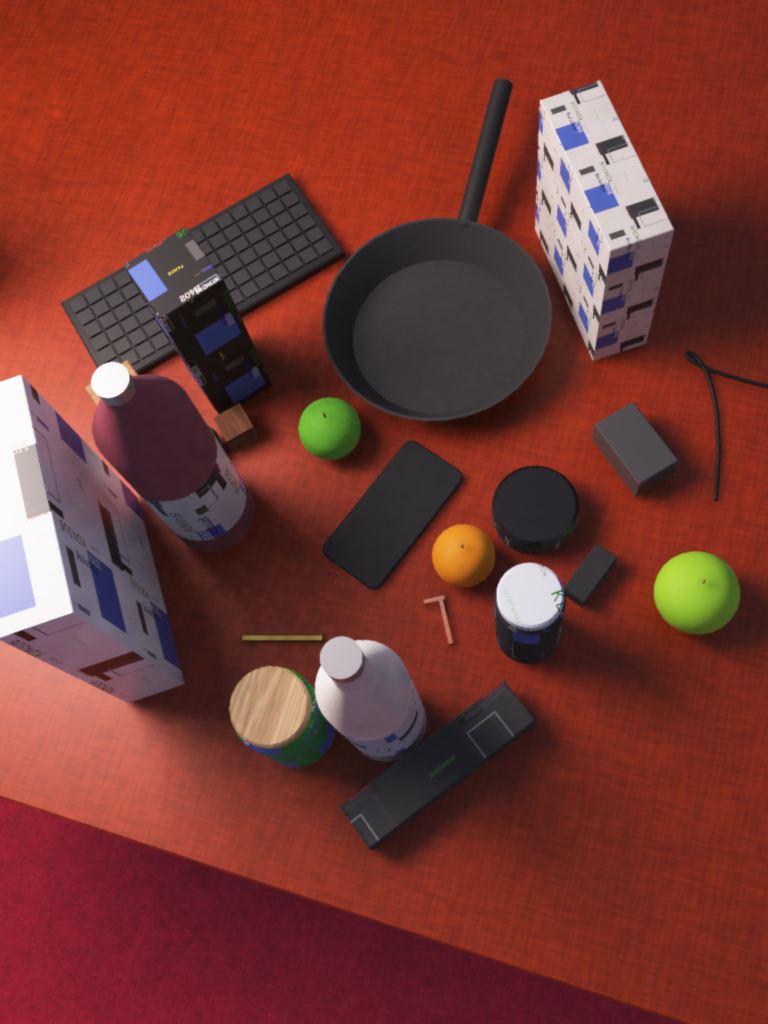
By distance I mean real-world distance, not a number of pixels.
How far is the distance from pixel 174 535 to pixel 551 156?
1.750 ft

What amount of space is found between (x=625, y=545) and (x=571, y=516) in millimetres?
67

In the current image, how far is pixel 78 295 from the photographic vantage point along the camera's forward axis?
47.94 inches

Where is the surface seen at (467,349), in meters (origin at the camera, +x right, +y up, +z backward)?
(0.089, 0.174, -1.152)

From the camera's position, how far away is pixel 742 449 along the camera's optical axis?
108.6 centimetres

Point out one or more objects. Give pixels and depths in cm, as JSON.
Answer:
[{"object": "can", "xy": [535, 510], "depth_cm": 105.2}, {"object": "box", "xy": [437, 765], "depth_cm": 97.9}]

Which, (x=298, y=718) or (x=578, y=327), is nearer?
(x=298, y=718)

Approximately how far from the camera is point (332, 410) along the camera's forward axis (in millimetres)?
1086

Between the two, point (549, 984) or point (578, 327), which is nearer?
point (578, 327)

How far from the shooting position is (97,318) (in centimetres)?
120.5

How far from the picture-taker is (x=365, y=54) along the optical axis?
1.304 metres

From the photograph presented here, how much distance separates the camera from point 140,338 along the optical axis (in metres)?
1.187

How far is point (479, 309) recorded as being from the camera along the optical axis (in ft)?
3.828

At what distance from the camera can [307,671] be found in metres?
1.059

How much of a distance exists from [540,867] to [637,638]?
0.763ft

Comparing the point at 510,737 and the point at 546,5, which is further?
the point at 546,5

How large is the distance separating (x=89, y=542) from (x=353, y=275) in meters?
0.442

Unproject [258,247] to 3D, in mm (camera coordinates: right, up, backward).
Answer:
(-141, 297, -1209)
